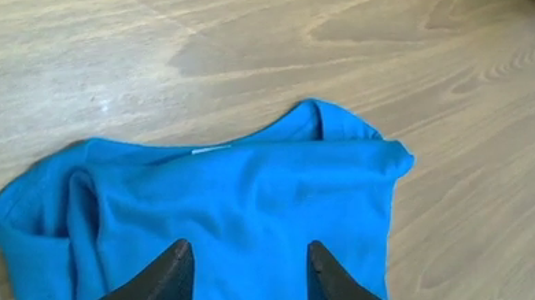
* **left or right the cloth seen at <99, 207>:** left
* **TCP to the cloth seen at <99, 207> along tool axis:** 58 millimetres
